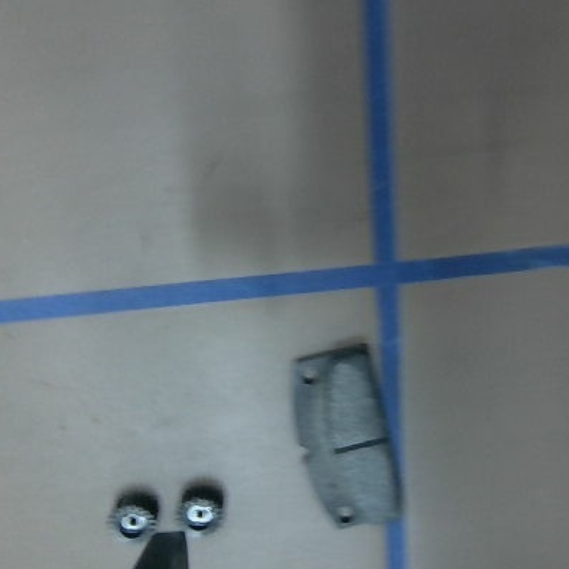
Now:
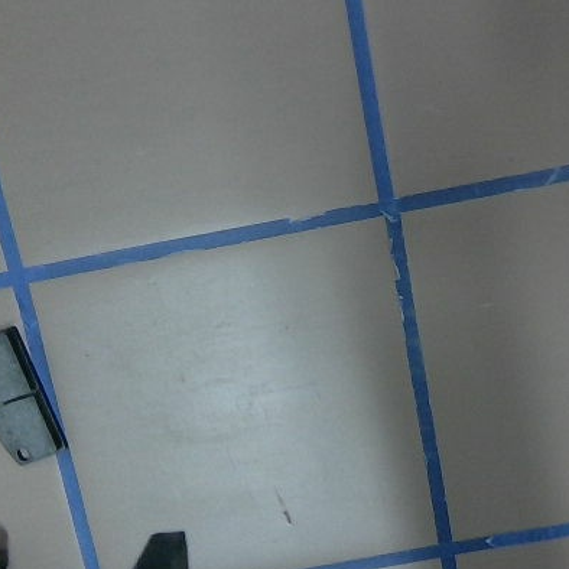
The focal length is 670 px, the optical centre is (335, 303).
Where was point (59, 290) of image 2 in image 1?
[442, 298]
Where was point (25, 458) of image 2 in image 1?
[347, 519]
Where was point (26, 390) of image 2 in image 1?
[377, 434]
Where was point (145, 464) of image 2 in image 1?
[502, 533]
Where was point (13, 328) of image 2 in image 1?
[366, 345]
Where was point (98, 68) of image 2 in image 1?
out of view
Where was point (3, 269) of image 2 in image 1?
[368, 261]
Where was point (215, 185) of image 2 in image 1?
out of view
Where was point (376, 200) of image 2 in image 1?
out of view
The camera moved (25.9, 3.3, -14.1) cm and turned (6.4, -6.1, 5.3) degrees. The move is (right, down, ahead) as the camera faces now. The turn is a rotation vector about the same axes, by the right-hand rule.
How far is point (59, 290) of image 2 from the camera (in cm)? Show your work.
Match in image 1: (442, 298)
Lens distortion: small
Corrected for the turn = (442, 298) rotated by (-6.4, 6.1, -5.3) degrees = (520, 360)
Parallax in x = 520 - 59 = 461 px
Pixels from centre = 520 - 335 = 185 px
Depth = (focal length * move right - pixels from centre * move ahead) / parallax = (670 * 25.9 - 185 * (-14.1)) / 461 = (17353 - (-2608.5)) / 461 = 19961.5 / 461 = 43.3 cm
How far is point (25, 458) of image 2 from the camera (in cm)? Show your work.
Match in image 1: (347, 519)
Lens distortion: small
Corrected for the turn = (347, 519) rotated by (-6.4, 6.1, -5.3) degrees = (446, 602)
Parallax in x = 446 - 25 = 421 px
Pixels from centre = 446 - 335 = 111 px
Depth = (focal length * move right - pixels from centre * move ahead) / parallax = (670 * 25.9 - 111 * (-14.1)) / 421 = (17353 - (-1565.1)) / 421 = 18918.1 / 421 = 44.9 cm
